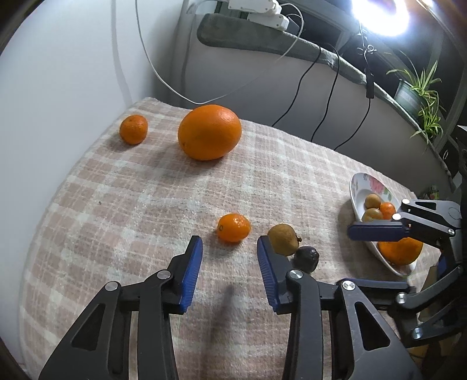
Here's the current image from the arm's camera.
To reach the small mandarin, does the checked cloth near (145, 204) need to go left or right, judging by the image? Right.
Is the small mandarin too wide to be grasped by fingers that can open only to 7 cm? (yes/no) No.
